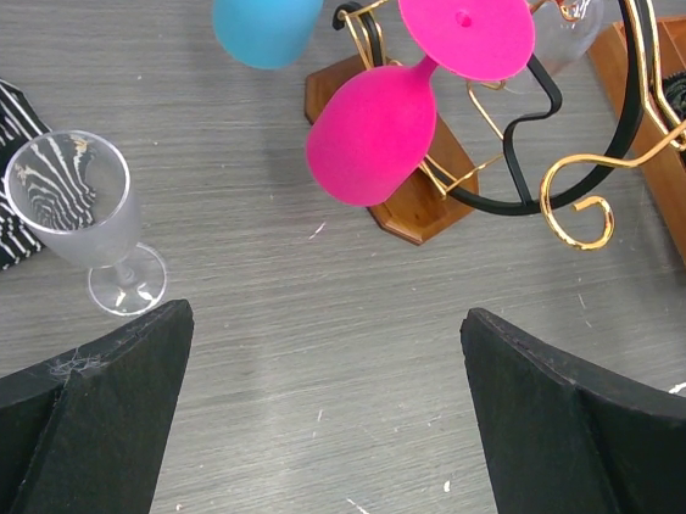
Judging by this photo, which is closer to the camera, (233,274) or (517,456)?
(517,456)

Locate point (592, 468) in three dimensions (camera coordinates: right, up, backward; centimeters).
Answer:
(4.0, -3.4, -7.7)

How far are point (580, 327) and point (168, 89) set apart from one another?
1.653ft

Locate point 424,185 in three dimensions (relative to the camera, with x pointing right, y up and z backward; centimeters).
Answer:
(8.6, 7.5, -50.6)

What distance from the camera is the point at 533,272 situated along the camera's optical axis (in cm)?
53.3

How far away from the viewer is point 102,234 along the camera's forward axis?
227mm

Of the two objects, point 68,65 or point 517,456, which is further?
point 68,65

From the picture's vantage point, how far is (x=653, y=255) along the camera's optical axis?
23.24 inches

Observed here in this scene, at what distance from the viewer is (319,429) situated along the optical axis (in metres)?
0.42

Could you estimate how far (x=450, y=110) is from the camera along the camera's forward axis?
22.06 inches

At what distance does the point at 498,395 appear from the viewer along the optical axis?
0.389 feet

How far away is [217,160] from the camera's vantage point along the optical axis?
46.3cm

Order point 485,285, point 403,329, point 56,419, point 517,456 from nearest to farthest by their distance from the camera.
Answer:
point 56,419, point 517,456, point 403,329, point 485,285

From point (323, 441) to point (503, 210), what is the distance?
262mm

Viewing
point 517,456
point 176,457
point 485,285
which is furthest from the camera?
point 485,285

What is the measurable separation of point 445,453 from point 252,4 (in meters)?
0.41

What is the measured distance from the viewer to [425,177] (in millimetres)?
505

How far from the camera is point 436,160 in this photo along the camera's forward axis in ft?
1.70

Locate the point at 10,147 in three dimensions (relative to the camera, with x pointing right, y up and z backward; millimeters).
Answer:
(-283, 93, -396)

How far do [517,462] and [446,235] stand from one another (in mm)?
420

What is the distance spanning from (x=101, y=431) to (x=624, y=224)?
640 millimetres

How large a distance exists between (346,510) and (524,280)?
29.9cm
